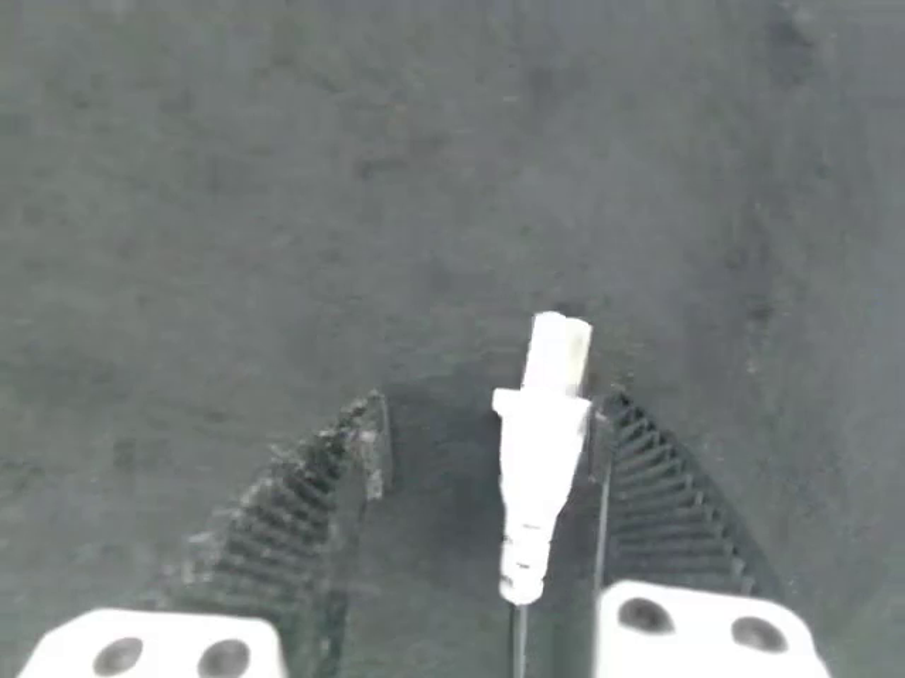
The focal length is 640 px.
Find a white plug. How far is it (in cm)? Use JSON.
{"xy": [545, 415], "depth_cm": 11.6}
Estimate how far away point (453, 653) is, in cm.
14.1
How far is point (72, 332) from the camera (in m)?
0.110
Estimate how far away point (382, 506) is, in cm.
12.8
